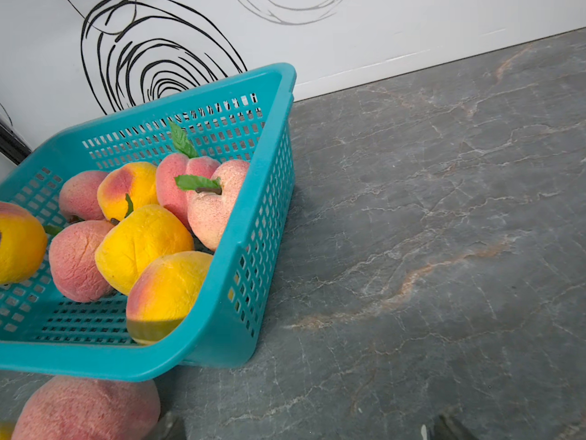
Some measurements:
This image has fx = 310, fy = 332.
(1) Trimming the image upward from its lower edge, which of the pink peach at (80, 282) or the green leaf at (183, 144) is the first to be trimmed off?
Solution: the pink peach
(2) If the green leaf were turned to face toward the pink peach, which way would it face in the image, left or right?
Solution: left
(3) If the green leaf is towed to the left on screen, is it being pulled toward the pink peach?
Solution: yes
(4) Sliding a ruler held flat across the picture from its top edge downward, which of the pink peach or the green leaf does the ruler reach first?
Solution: the green leaf
